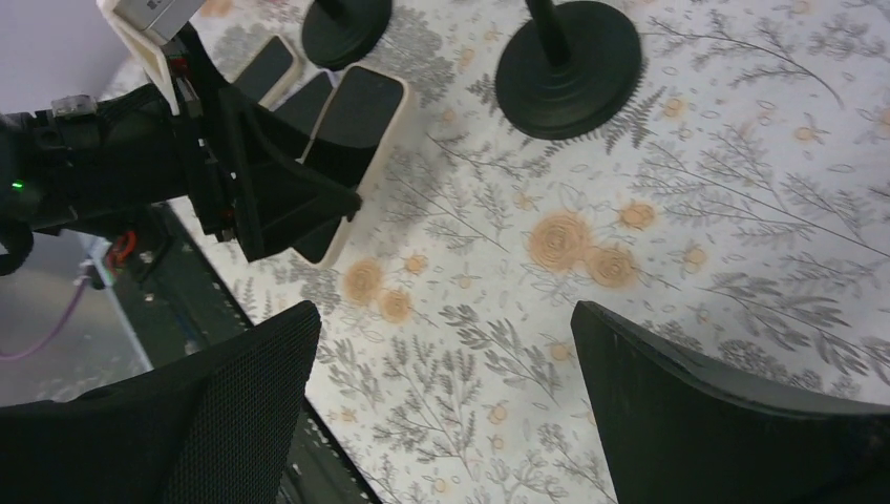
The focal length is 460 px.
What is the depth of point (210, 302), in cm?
47.6
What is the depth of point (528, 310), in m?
0.326
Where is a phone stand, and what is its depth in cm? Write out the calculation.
Pixel: (570, 65)
Endpoints: (498, 68), (640, 72)
Size in the image = √((640 - 498)² + (72 - 68)²) = 142 px
Physical size ≈ 11.0 cm
Depth = focal length · physical size / size in the image = 460 · 11.0 / 142 = 35.6 cm
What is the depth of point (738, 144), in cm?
29.0
